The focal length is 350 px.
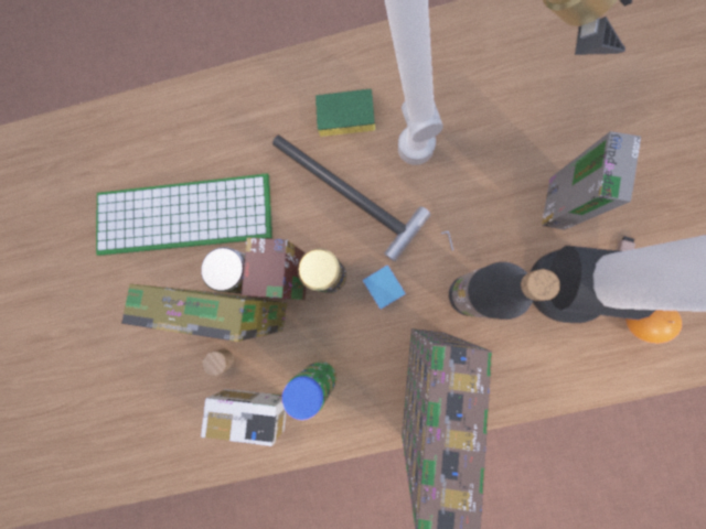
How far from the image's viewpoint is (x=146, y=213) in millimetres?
700

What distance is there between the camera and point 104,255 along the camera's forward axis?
70.9 cm

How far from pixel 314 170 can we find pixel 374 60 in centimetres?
26.6

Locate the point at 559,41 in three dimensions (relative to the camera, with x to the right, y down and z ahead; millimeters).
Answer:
(404, -436, 690)

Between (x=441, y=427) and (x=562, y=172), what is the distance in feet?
1.619

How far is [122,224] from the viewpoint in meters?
0.702

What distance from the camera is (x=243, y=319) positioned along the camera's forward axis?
466mm

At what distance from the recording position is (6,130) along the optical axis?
2.527 feet

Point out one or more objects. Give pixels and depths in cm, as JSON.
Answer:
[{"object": "bottle", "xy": [501, 291], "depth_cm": 41.8}, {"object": "hammer", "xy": [359, 200], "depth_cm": 65.9}, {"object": "can", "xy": [321, 271], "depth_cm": 55.0}, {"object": "box", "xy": [446, 429], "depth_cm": 35.4}]

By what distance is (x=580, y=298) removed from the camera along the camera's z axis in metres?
0.490

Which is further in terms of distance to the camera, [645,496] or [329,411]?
[645,496]

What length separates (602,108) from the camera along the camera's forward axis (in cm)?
66.7

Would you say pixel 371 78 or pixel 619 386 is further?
pixel 371 78

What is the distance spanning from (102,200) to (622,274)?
0.889m

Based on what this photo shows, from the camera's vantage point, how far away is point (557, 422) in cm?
128.0

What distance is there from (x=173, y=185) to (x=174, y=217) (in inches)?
2.64

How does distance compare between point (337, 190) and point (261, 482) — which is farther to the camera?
point (261, 482)

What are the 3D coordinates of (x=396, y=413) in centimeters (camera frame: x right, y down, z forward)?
(7.8, 26.7, 63.1)
